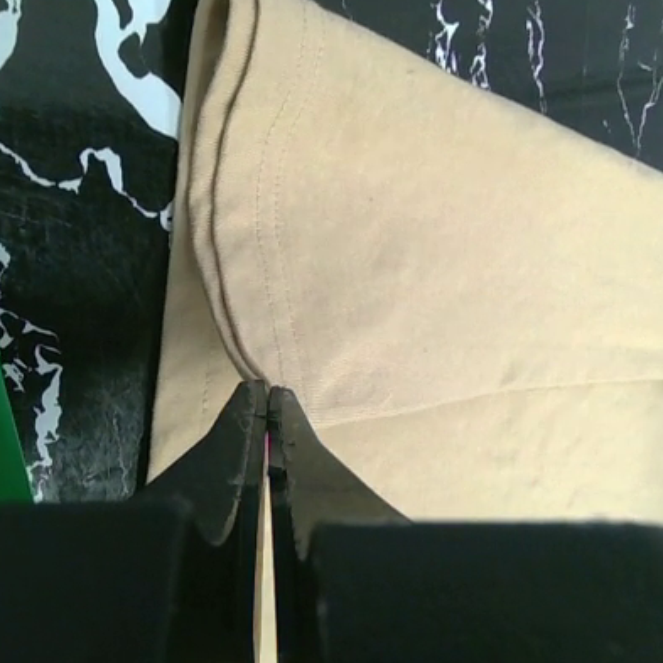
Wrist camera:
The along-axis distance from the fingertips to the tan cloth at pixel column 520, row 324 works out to eighty-seven millimetres.
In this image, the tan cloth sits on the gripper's right.
